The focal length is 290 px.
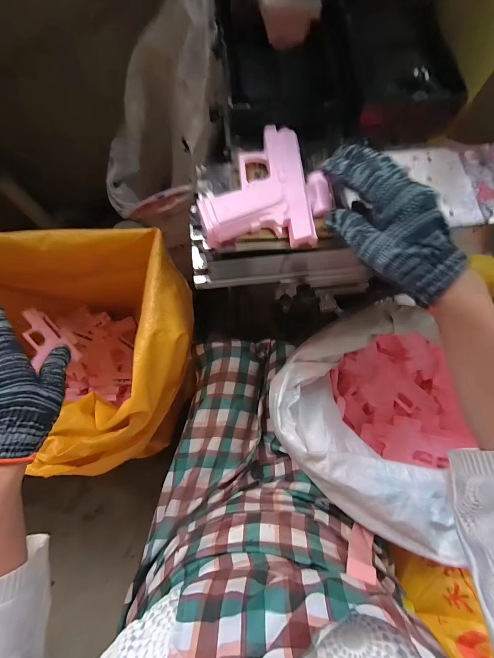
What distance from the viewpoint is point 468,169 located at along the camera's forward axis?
0.335m

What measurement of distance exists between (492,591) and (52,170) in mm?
1394

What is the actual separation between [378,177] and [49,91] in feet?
4.143

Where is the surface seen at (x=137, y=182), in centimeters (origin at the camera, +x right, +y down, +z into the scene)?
(-28.1, -37.5, 73.9)

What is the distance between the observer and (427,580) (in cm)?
45.7

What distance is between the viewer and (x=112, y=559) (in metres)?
1.016

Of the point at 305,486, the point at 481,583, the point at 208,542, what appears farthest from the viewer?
the point at 305,486

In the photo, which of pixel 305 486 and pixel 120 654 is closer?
pixel 120 654

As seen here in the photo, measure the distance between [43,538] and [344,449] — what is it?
42.0 cm

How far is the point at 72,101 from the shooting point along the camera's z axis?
1017mm

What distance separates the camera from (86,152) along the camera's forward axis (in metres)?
1.079

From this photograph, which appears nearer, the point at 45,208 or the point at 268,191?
the point at 268,191

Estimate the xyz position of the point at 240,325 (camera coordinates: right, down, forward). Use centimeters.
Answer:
(-1.9, -1.1, 87.3)

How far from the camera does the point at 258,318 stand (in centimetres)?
84.8

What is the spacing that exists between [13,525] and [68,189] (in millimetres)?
1138

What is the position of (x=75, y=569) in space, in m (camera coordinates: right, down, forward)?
(-0.561, 0.786, 0.944)

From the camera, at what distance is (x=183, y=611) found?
0.240m

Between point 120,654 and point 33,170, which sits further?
point 33,170

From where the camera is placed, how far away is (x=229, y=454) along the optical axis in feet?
1.526

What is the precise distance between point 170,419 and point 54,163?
38.04 inches

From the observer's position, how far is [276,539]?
34.4 centimetres

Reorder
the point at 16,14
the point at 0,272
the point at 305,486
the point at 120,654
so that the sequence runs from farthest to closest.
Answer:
the point at 16,14 > the point at 0,272 > the point at 305,486 > the point at 120,654

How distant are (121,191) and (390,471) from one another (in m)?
0.760
